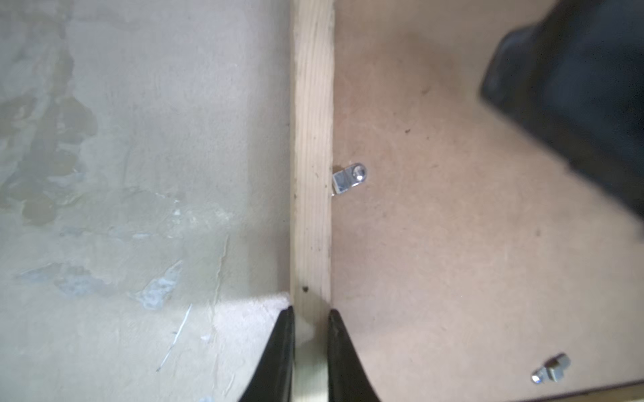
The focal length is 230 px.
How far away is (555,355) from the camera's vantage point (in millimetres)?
134

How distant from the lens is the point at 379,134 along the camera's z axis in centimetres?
10.5

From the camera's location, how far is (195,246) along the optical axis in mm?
117

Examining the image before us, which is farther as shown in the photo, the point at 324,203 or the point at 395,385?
the point at 395,385

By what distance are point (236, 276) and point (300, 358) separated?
53mm

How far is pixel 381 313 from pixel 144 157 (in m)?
0.139

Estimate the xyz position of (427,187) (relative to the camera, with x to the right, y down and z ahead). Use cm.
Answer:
(5.6, -0.3, 10.9)

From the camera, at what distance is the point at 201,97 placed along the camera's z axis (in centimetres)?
10.9

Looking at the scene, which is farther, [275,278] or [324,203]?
[275,278]

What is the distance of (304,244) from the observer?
0.292 ft

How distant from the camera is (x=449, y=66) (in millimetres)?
104

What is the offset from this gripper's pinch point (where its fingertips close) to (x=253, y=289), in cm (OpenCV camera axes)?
(-3.0, -0.3, 2.8)

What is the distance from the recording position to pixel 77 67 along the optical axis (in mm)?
103

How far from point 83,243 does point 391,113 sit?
0.527 feet

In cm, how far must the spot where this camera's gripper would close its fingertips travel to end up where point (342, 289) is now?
2.6

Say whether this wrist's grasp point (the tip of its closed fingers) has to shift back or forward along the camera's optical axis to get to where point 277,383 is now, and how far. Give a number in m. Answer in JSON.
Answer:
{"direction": "back", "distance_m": 0.034}

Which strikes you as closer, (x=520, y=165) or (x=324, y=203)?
(x=324, y=203)

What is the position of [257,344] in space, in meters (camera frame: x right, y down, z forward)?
(-0.030, 0.079, 0.126)

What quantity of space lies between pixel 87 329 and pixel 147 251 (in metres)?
0.050

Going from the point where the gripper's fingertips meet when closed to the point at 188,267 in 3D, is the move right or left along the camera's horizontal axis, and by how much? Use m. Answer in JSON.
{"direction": "left", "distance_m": 0.063}

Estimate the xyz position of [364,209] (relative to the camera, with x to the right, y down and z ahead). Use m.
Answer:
(0.026, 0.007, 0.109)

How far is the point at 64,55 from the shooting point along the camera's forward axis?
0.102m

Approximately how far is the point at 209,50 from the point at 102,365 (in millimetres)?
161

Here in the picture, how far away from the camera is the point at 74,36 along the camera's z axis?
10.1 cm

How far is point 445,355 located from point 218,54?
18.7 cm
